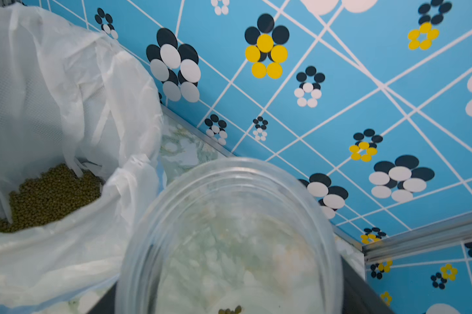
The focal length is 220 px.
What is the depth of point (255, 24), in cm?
41.5
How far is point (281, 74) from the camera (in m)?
0.45
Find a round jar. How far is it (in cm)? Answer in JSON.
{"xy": [232, 229], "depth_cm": 10.9}
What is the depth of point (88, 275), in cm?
18.9
